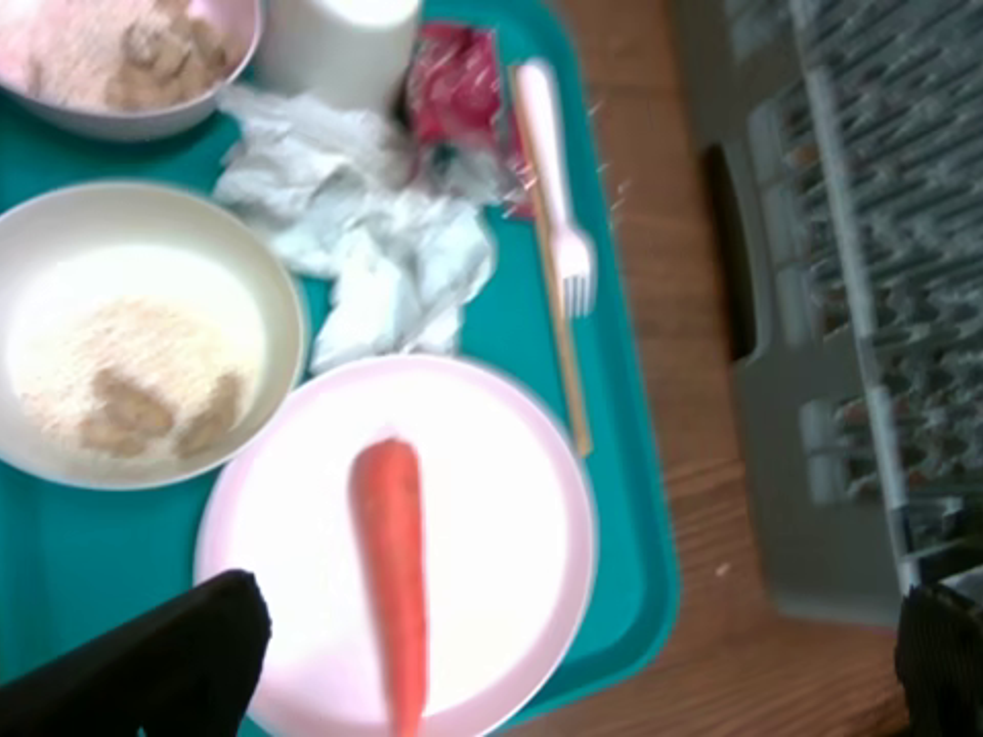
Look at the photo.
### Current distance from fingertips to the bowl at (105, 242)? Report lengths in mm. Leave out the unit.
277

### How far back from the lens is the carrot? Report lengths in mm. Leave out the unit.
304

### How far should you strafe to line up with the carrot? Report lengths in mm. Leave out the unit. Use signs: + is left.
91

